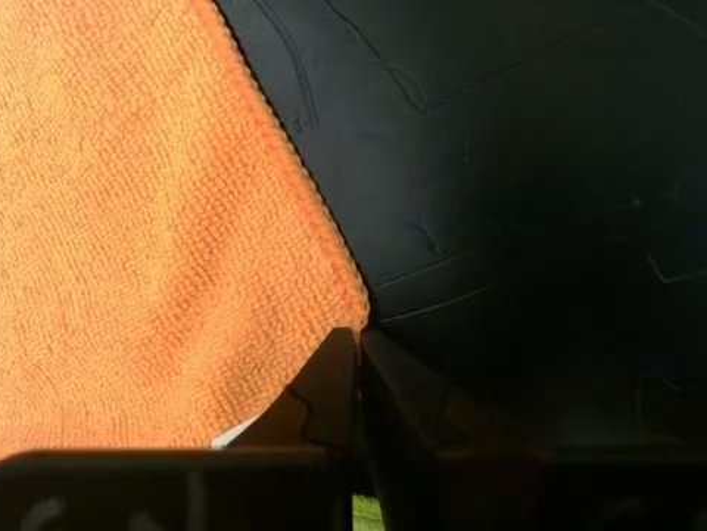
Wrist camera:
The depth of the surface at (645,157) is nine centimetres.
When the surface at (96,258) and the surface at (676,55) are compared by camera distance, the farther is the surface at (96,258).
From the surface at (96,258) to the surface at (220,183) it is four centimetres.
